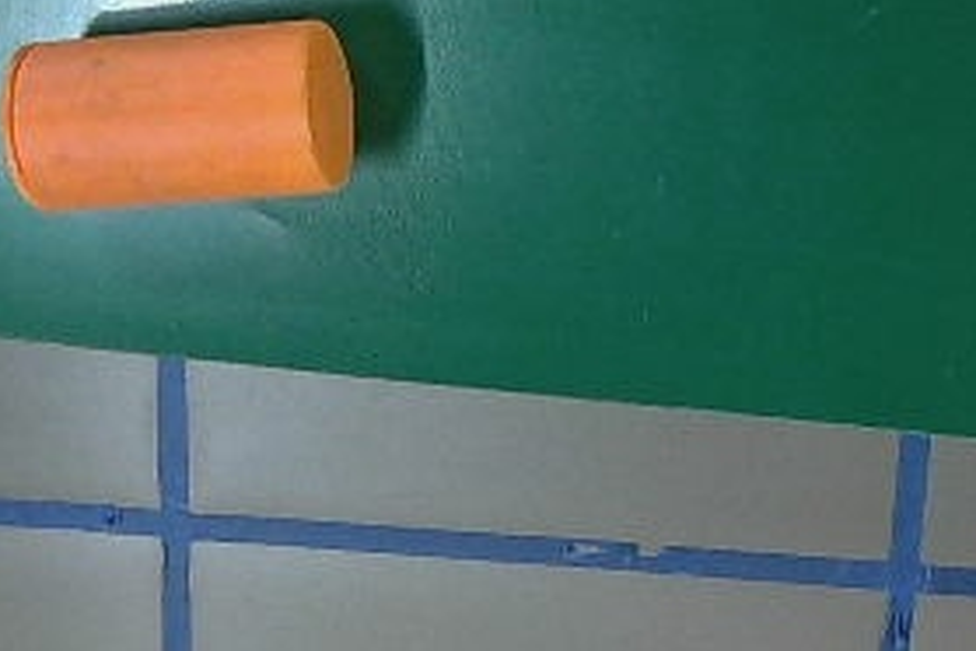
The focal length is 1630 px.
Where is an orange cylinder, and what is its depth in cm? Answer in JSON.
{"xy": [232, 110], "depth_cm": 41.8}
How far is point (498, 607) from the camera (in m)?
0.549
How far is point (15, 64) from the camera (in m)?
0.427
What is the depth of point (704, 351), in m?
0.447
